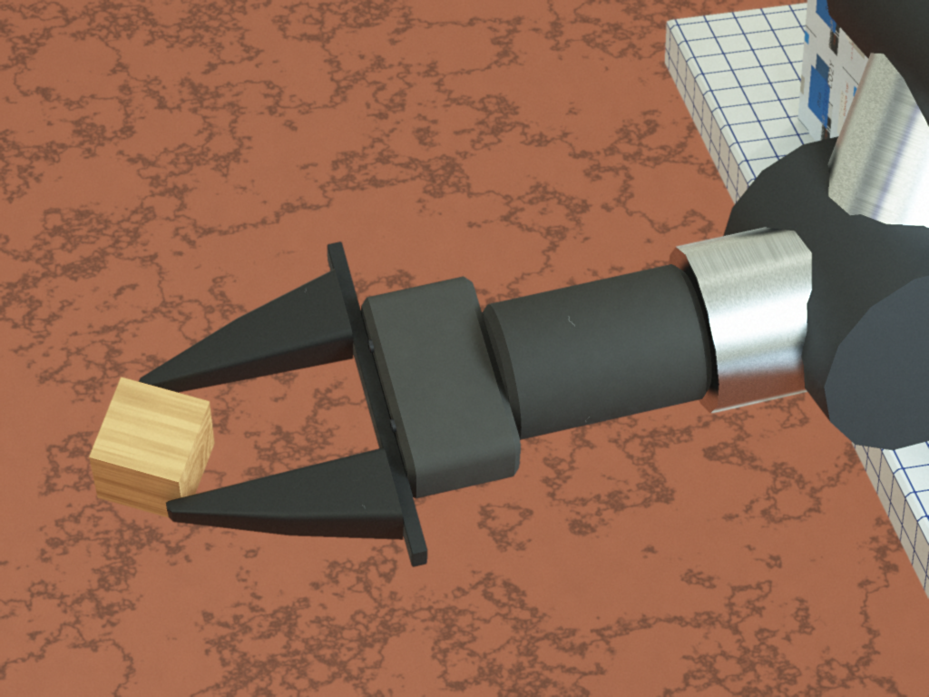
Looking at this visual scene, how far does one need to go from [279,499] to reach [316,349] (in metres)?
0.064

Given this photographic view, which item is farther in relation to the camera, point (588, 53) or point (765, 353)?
point (588, 53)

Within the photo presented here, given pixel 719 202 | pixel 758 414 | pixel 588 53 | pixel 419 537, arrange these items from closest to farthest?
pixel 419 537 < pixel 758 414 < pixel 719 202 < pixel 588 53

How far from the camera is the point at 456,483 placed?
3.582 feet

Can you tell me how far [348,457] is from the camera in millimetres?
1080

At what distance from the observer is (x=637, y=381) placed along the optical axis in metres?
1.094

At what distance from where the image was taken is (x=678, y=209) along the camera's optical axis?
2.881m

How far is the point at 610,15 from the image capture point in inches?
123.91

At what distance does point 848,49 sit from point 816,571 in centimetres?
111.3

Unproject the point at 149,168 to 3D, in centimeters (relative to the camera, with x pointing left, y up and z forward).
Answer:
(31.1, 17.8, 293.7)

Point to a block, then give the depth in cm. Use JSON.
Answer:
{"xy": [151, 446], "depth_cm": 107.3}

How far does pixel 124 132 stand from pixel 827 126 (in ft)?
5.261

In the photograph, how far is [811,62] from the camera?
1.472 metres

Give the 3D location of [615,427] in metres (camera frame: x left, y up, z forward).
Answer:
(-0.134, -0.070, 2.630)

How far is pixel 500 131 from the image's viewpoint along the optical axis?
298.4 cm

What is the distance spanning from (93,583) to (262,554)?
0.143 metres

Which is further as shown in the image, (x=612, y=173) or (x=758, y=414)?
(x=612, y=173)

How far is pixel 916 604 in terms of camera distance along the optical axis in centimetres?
245.5
